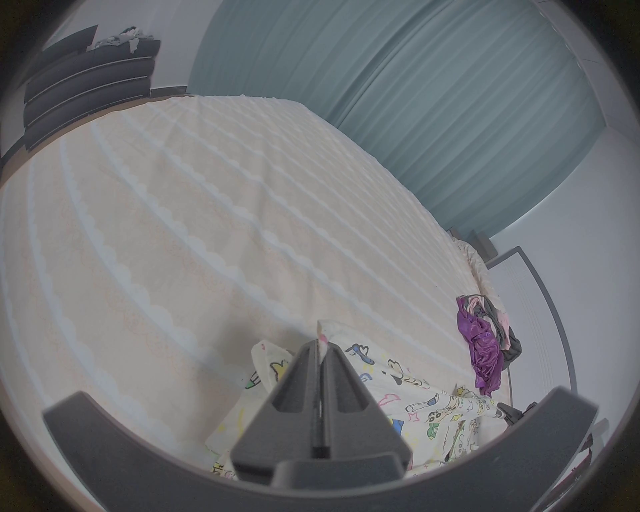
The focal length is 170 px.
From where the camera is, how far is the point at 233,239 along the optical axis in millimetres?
196

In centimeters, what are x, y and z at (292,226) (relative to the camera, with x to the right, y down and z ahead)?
(-4.2, -4.6, 26.4)

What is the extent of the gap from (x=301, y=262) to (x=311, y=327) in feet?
0.28

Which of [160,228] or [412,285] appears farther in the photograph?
[412,285]

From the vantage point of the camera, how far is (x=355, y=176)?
1.831 feet

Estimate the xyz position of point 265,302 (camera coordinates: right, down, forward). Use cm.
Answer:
(-5.8, 5.0, 17.9)

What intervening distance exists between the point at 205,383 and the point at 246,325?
0.07 meters

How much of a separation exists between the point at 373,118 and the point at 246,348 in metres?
1.46

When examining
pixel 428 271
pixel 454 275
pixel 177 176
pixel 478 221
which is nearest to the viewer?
pixel 177 176

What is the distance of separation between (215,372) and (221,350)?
2.0 centimetres

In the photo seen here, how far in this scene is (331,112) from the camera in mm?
1058

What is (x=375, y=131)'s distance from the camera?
107.3 cm

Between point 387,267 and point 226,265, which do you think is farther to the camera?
point 387,267

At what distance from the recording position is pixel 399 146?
3.580 ft

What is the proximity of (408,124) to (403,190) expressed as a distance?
0.57 m

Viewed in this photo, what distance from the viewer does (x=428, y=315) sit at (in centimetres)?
35.6

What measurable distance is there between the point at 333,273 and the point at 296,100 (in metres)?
1.43

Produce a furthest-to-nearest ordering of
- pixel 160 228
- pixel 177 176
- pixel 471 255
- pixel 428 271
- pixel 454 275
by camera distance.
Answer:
pixel 471 255 > pixel 454 275 > pixel 428 271 > pixel 177 176 > pixel 160 228

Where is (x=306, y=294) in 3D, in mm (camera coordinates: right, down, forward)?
(-16, 48, 213)

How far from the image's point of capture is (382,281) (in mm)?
316

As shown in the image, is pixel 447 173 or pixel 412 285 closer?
pixel 412 285

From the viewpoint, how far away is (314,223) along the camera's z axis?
29.7cm

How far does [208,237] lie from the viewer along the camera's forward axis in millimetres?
179
